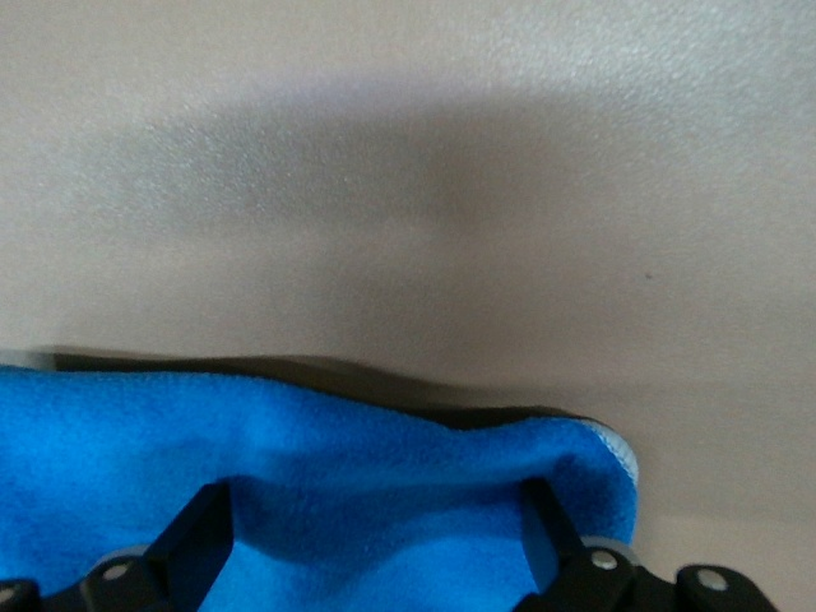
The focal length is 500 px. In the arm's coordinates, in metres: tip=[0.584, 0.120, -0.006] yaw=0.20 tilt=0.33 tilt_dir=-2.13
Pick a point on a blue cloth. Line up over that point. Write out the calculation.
Blue cloth: pixel (372, 509)
Where the gripper would land: (378, 487)
Gap right in the image ≈ 0.005 m
Gap up in the image ≈ 0.011 m (measured parallel to the ground, though from here the point appears below the landing spot)
Image right, in the arm's axes = (cos(yaw), sin(yaw)) = (cos(0.20), sin(0.20)) = (0.980, 0.199)
Image up, in the arm's axes = (-sin(yaw), cos(yaw)) = (-0.199, 0.980)
Move = gap right × image right + gap up × image up = 0.005 × (0.980, 0.199) + 0.011 × (-0.199, 0.980) = (0.003, 0.012) m
Goal = tip + move = (0.584, 0.120) + (0.003, 0.012) = (0.587, 0.132) m
Length of the move = √(0.003² + 0.012²) = 0.012 m
Lined up before the move (within 0.02 m)? 0.012 < 0.02, so yes
